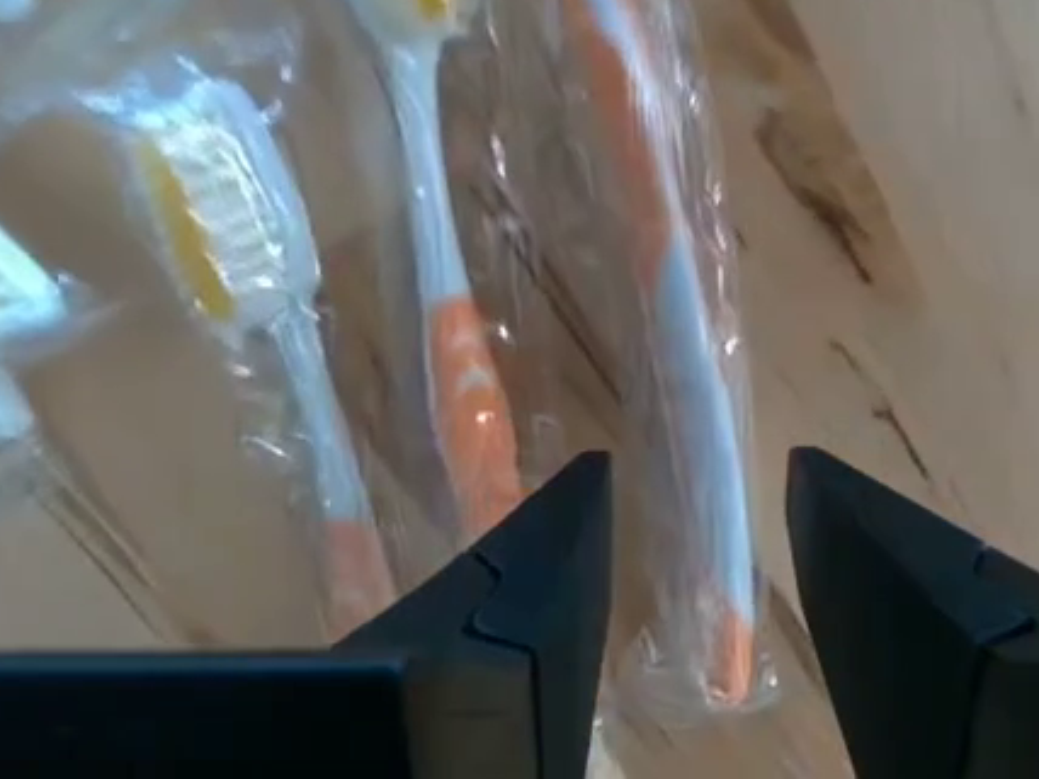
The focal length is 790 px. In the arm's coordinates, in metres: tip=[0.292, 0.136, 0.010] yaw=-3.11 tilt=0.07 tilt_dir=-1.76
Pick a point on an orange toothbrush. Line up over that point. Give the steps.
Orange toothbrush: pixel (659, 343)
Spot straight below the gripper: (704, 435)
Error right in the picture ≈ -0.008 m
Error up in the picture ≈ 0.014 m
Picture right, in the arm's axes = (cos(yaw), sin(yaw)) = (cos(-3.11), sin(-3.11)) = (-1.000, -0.032)
Picture up, in the arm's axes = (-sin(yaw), cos(yaw)) = (0.032, -1.000)
Move = error right * picture right + error up * picture up = -0.008 * (-1.000, -0.032) + 0.014 * (0.032, -1.000) = (0.008, -0.014) m
New position = tip + move = (0.292, 0.136) + (0.008, -0.014) = (0.300, 0.122) m
Length of the move = sqrt(0.008^2 + (-0.014)^2) = 0.016 m
Lined up to begin with (within 0.02 m)? 0.016 < 0.02, so yes
